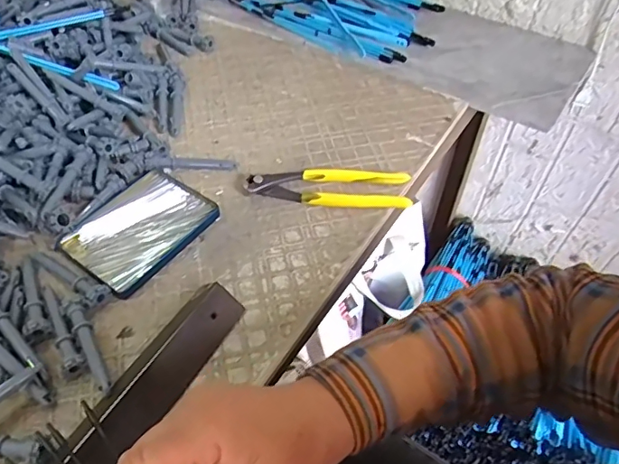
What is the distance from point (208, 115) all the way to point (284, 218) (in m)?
0.189

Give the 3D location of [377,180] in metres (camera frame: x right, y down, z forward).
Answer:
(0.070, -0.053, 0.525)

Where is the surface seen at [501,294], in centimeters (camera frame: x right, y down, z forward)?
(12.4, 4.1, 33.3)

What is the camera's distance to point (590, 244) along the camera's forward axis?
862 millimetres

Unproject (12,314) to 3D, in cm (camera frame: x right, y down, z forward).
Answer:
(-24.6, 6.8, 41.3)

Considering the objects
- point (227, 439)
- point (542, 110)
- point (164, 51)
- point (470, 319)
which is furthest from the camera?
point (164, 51)

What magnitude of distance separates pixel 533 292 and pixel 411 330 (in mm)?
89

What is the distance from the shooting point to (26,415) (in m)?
0.377

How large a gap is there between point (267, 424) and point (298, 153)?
1.173 feet

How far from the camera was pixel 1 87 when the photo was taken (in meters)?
0.547

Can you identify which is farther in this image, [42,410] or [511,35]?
[511,35]

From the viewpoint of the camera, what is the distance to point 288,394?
27.5cm

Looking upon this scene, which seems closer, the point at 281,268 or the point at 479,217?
the point at 281,268

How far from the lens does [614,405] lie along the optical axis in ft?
0.904

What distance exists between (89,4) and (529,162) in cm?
68.9

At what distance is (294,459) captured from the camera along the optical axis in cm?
24.3

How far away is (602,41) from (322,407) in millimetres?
620

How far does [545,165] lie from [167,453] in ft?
2.529

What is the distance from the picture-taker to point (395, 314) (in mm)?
767

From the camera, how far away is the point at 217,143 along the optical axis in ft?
1.870

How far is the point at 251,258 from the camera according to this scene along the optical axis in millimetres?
467

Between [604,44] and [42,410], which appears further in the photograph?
[604,44]

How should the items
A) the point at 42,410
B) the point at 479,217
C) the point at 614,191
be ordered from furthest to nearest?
the point at 479,217, the point at 614,191, the point at 42,410
